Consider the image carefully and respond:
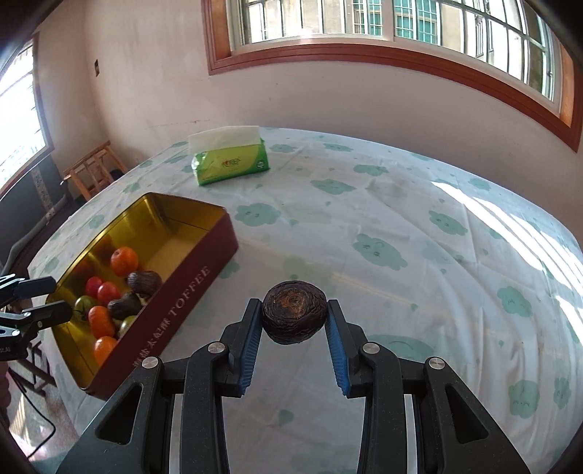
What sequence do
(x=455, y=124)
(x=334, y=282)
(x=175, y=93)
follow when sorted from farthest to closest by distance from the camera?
(x=175, y=93)
(x=455, y=124)
(x=334, y=282)

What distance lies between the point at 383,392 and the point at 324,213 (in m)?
0.255

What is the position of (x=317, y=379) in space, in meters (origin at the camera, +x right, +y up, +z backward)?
(0.019, -0.103, -0.153)

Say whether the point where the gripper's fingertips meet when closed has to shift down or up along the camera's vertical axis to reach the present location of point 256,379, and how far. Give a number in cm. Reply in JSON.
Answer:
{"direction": "down", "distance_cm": 6.8}

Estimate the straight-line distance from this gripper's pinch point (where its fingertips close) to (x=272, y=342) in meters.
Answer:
0.067

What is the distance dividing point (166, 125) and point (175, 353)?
1.515 m

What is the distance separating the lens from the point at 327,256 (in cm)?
24.1

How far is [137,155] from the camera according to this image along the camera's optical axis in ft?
5.254

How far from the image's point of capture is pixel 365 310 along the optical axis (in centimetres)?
19.2

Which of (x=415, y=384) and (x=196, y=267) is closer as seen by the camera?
(x=415, y=384)

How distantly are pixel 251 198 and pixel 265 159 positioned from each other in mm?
98

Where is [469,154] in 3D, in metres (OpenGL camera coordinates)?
(0.574, 0.300, -0.510)

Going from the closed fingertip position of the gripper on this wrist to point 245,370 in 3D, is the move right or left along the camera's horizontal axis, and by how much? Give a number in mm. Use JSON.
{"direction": "left", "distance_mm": 19}

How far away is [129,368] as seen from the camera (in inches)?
5.14

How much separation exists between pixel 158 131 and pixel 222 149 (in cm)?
137.4

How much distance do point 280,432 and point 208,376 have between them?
11.2 cm

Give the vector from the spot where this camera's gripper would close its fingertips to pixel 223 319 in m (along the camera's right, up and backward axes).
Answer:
(-0.065, -0.031, -0.065)

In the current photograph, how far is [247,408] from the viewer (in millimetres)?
137

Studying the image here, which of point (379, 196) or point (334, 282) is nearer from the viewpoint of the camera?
point (334, 282)

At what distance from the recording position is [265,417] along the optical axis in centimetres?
13.2

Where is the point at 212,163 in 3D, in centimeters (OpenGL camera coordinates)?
(-13.8, 14.5, -35.2)

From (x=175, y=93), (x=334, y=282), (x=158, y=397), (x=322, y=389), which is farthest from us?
(x=175, y=93)

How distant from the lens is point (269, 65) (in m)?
0.651

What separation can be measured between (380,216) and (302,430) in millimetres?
260

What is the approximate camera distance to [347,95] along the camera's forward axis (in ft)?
2.015

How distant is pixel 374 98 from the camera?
0.578 metres

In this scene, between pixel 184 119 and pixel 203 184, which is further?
pixel 184 119
